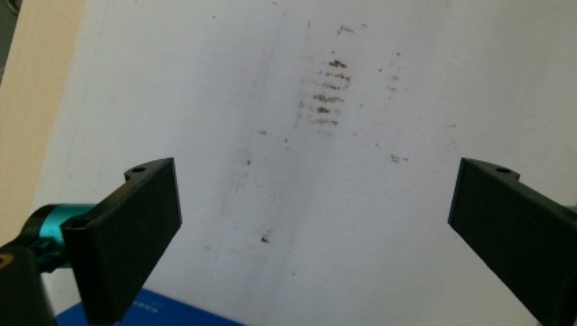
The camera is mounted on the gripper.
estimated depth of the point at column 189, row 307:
29 cm
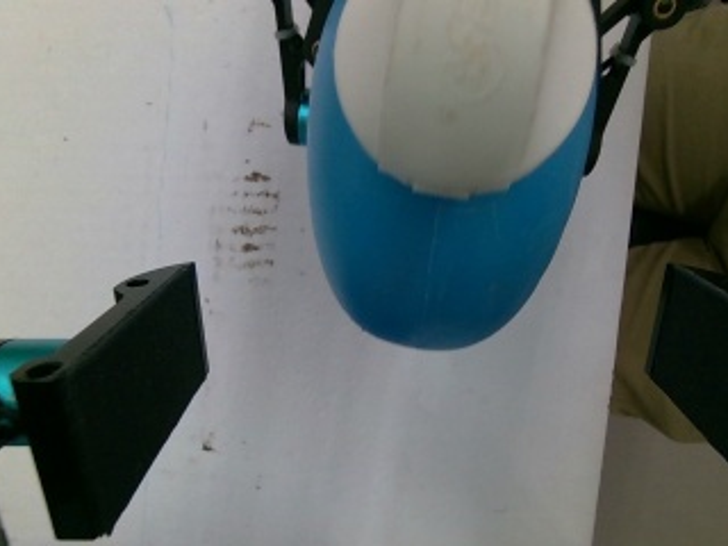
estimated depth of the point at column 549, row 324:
31 cm
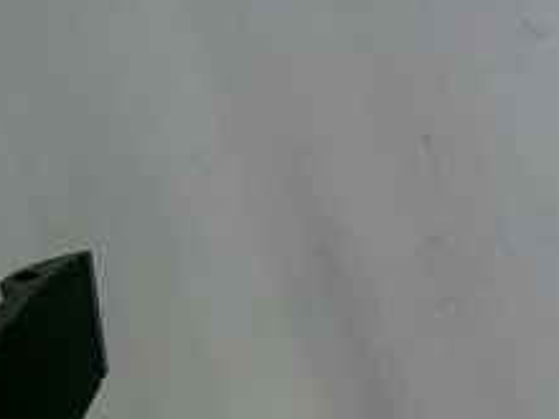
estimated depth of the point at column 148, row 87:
25 cm
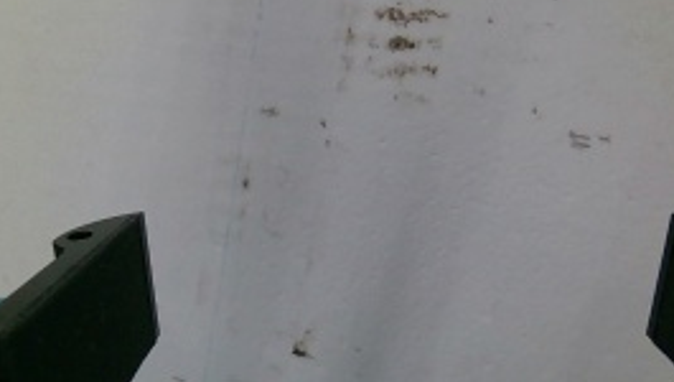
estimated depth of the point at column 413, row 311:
23 cm
